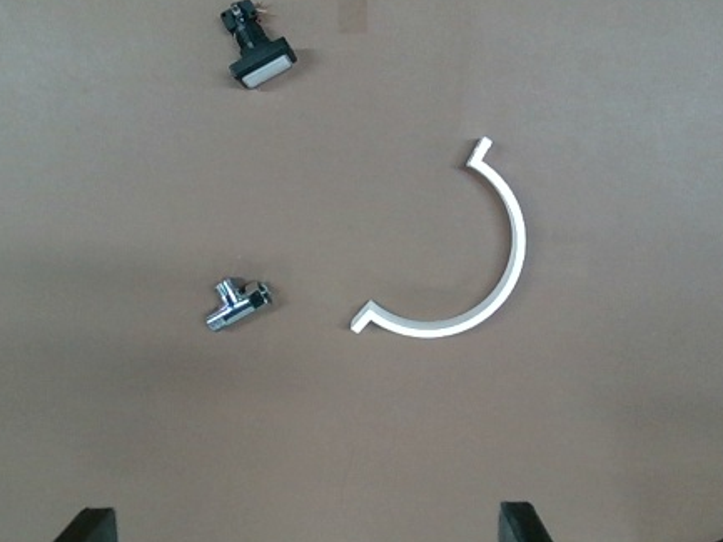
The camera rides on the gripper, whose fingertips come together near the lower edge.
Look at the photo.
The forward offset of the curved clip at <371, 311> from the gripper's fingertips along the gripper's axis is 386 millimeters.
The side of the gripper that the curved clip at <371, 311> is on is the right.
